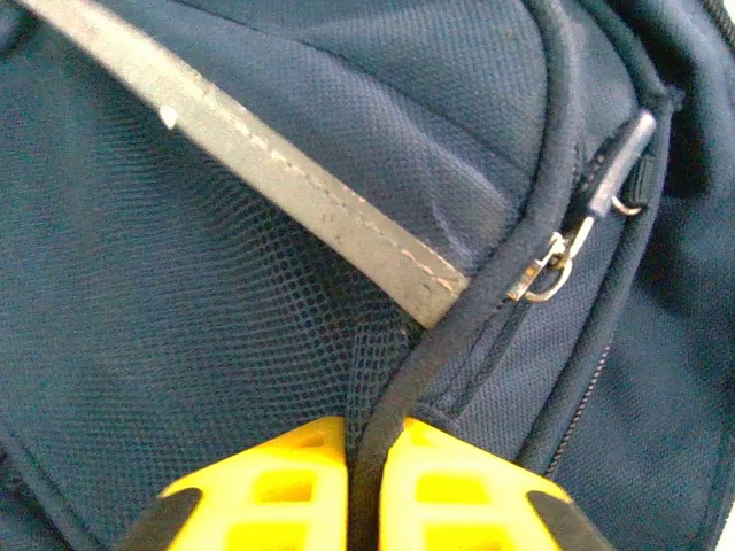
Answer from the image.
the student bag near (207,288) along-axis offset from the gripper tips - 2 cm.
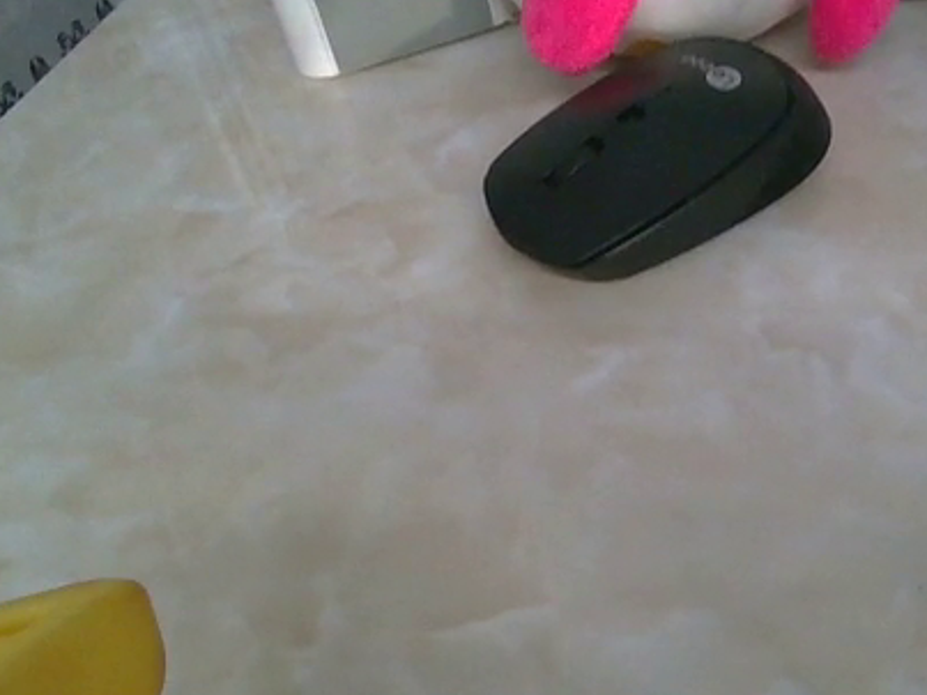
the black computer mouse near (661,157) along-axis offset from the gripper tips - 15 cm.
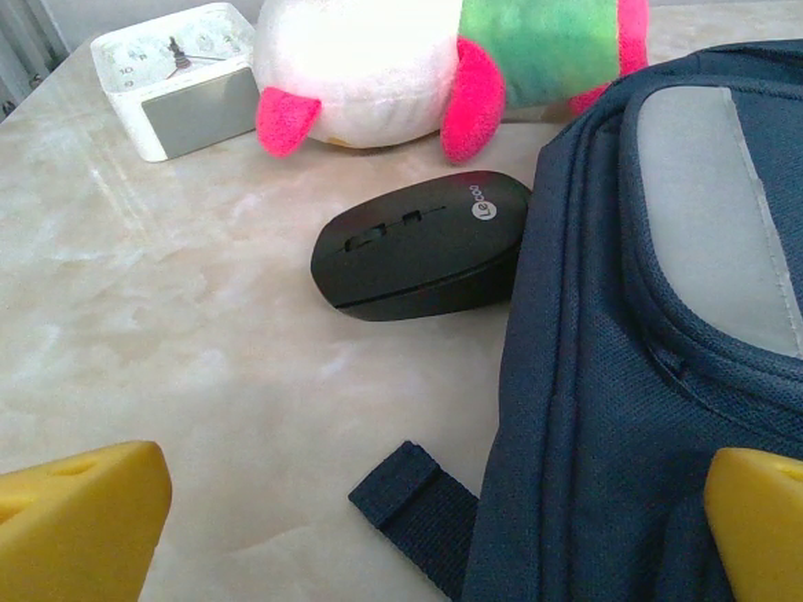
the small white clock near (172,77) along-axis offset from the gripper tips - 21 cm.
